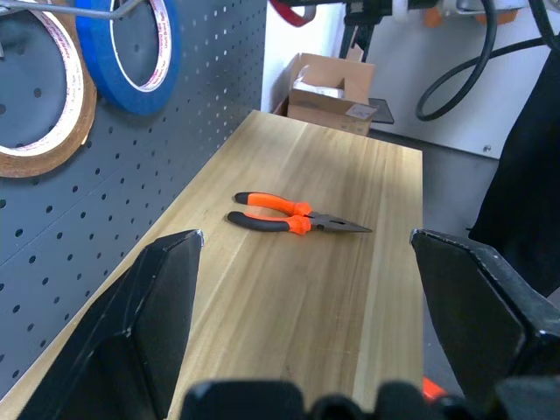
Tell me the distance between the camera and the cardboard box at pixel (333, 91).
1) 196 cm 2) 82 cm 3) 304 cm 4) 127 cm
4
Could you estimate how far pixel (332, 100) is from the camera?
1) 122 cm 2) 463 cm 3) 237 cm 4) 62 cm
1
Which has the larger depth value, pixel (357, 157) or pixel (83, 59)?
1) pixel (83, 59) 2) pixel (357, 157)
2
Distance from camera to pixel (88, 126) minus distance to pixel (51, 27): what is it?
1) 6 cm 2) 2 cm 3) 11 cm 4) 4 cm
4
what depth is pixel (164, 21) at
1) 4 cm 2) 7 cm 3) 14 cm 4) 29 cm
4
